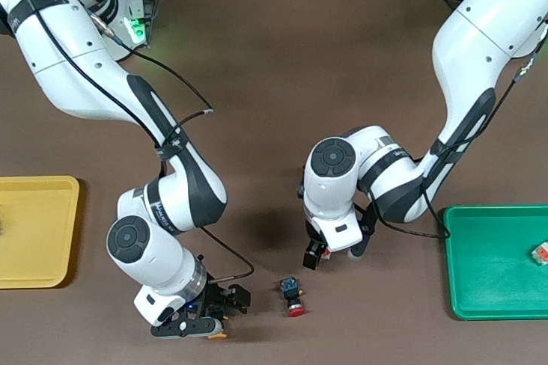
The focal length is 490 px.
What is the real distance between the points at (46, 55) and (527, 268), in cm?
98.9
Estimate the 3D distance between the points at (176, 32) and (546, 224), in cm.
104.6
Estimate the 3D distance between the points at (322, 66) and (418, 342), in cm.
71.5
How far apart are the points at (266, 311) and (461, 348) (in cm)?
41.6
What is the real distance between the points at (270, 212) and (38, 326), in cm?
55.6
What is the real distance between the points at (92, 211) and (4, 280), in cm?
23.1
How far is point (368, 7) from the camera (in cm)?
131.4
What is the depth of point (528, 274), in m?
1.066
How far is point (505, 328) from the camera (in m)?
1.024
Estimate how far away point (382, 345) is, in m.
1.021
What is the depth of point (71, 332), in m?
1.042
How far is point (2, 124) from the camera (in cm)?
121.9
